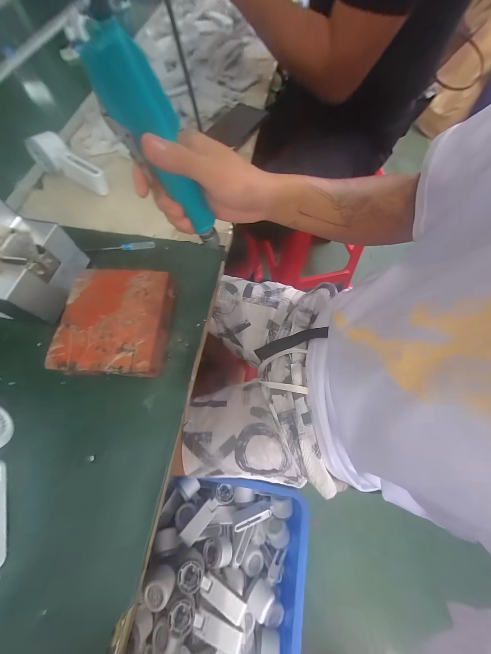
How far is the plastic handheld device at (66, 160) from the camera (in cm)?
45.2
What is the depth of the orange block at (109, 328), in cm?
32.6
